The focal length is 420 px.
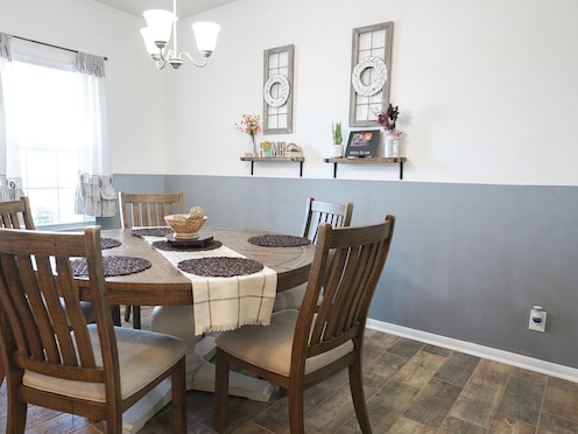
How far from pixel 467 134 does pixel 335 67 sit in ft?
3.66

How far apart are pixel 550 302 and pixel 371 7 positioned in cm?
226

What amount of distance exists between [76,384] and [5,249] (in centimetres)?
49

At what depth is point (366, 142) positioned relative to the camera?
3.01m

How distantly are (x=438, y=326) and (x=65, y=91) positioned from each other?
3574 millimetres

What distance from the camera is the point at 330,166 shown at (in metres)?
3.26

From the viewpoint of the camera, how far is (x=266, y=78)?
11.7 ft

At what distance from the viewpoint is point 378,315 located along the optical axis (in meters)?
3.15

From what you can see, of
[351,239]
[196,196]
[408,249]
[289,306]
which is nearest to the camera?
[351,239]

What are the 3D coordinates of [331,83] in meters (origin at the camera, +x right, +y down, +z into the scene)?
(0.32, -1.02, 3.22)

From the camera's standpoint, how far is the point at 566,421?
2021 mm

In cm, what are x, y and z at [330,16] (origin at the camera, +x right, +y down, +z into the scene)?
(31, -152, 321)

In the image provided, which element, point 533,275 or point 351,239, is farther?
point 533,275

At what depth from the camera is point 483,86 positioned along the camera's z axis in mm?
2625

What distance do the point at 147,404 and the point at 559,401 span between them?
2056 millimetres

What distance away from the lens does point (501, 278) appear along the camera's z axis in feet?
8.67

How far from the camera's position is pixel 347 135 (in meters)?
3.16

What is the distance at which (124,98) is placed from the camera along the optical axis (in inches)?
159

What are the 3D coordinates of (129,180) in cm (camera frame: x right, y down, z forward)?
(-162, -37, 415)

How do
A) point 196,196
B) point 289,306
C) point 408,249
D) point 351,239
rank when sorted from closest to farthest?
1. point 351,239
2. point 289,306
3. point 408,249
4. point 196,196

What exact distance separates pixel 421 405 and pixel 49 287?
180 cm

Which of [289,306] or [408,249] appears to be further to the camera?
[408,249]

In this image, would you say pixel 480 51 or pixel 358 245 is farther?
pixel 480 51
